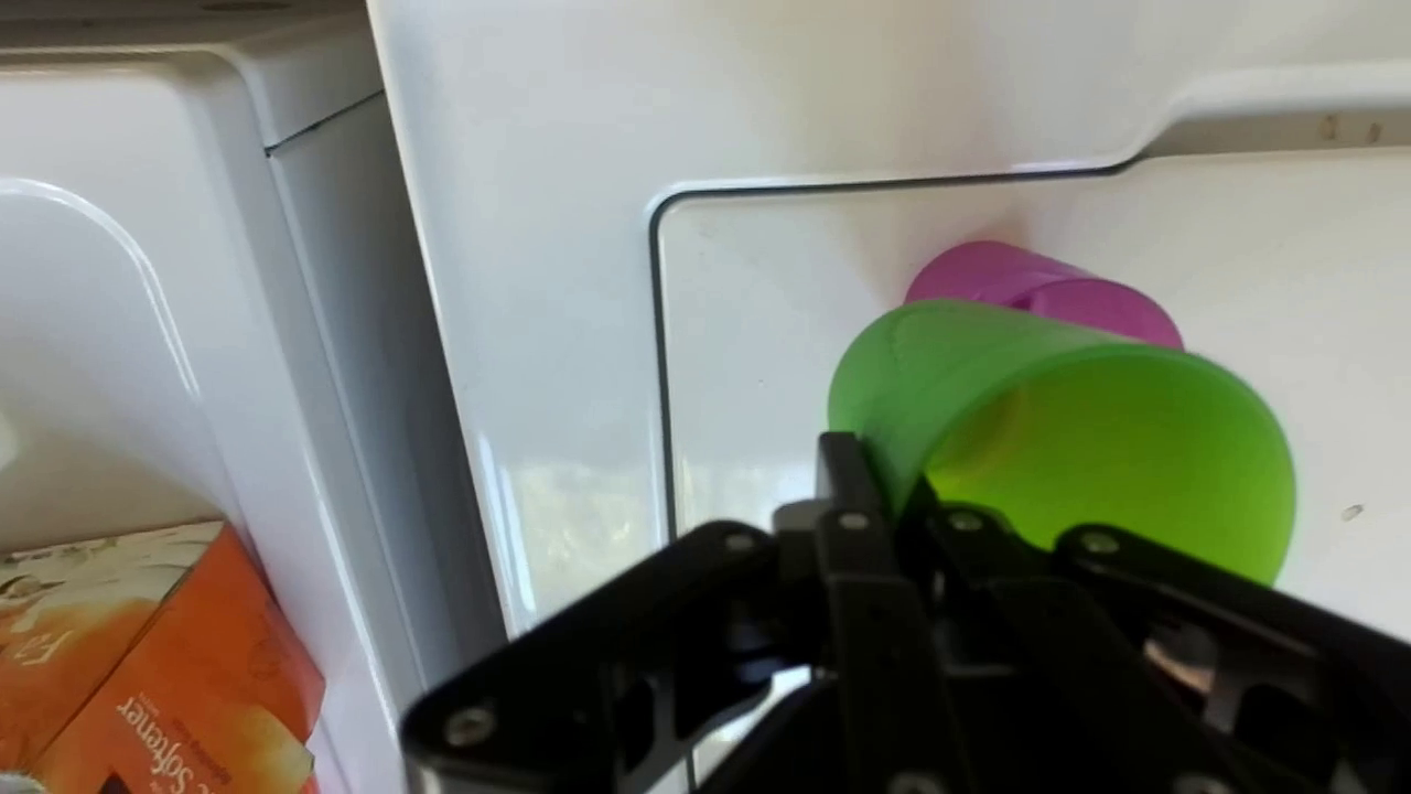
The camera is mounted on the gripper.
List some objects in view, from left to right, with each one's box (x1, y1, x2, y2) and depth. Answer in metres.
orange fabric softener box: [0, 522, 323, 794], 0.309 m
white washing machine: [0, 0, 504, 793], 0.306 m
white washing machine: [369, 0, 1411, 639], 0.305 m
purple plastic cup: [905, 240, 1184, 350], 0.254 m

